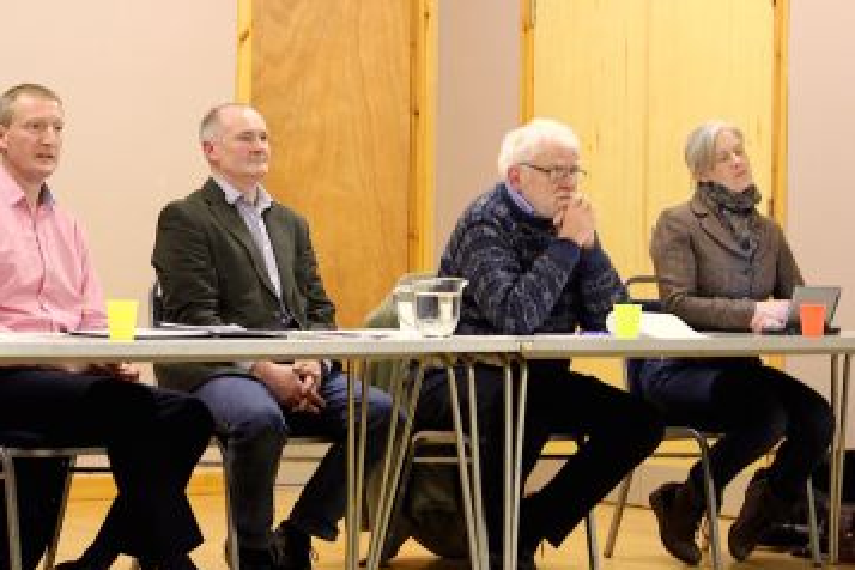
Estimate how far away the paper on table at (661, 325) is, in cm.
621.0
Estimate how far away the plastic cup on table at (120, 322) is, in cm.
511.6
